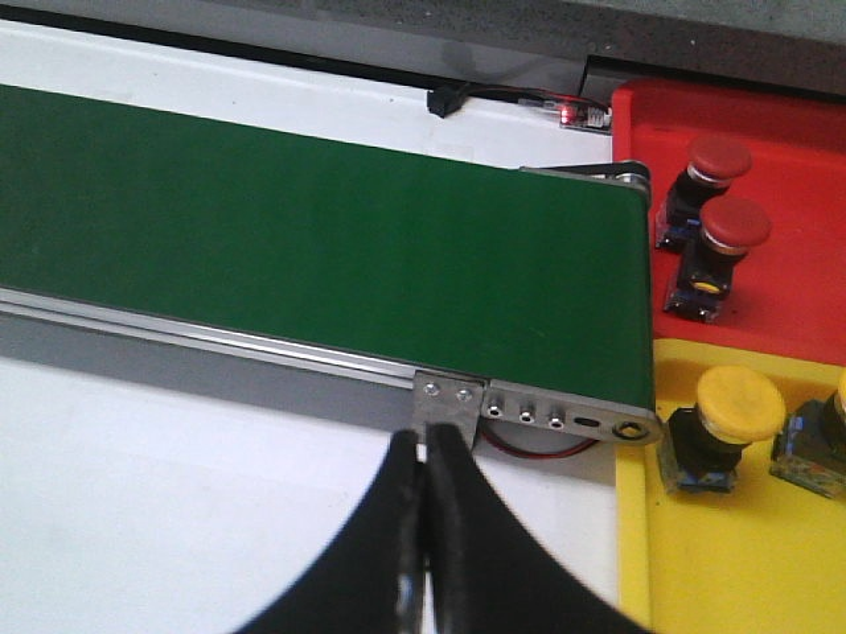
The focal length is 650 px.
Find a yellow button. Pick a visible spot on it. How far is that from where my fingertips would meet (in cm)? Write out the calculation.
Where the fingertips would meet: pixel (431, 478), depth: about 11.7 cm
Yellow button: pixel (742, 406), depth: about 28.6 cm
Ahead = object depth - fingertip depth = 28.6 - 11.7 = 16.9 cm
Right of the fingertips: about 13.7 cm
Down from the fingertips: about 1.3 cm
Total distance = sqrt(ahead^2 + right^2 + down^2) = sqrt(16.9^2 + 13.7^2 + 1.3^2) = 21.8 cm
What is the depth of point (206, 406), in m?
0.362
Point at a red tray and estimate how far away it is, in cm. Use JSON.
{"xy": [785, 307], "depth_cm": 42.2}
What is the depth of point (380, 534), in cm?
7.9
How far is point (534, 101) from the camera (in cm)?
55.2
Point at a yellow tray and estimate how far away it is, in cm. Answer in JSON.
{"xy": [747, 560], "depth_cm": 31.8}
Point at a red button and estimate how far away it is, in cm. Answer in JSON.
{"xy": [721, 157], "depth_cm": 39.4}
